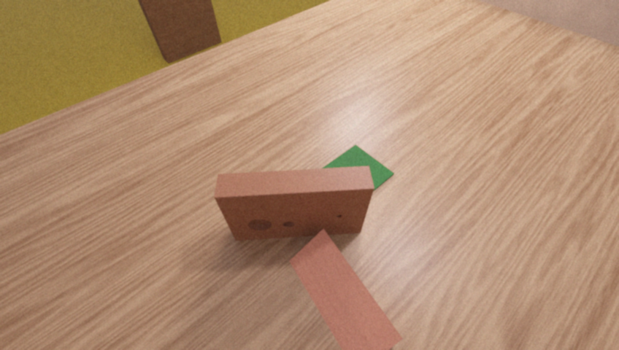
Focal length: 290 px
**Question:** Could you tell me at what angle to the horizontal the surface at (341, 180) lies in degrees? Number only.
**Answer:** 0

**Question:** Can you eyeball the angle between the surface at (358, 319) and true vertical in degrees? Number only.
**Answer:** 54

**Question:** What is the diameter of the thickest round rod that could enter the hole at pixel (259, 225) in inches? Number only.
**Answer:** 0.9

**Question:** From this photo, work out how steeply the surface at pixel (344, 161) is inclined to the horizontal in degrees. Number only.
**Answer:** 0

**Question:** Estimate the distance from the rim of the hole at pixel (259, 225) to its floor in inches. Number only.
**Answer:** 0.3

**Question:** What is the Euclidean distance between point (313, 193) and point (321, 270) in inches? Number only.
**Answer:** 3.2

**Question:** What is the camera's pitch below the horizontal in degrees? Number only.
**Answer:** 53

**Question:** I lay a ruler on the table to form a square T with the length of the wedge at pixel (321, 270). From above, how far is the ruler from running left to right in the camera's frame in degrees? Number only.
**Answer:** 32

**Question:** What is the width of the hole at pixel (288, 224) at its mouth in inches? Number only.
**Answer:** 0.5

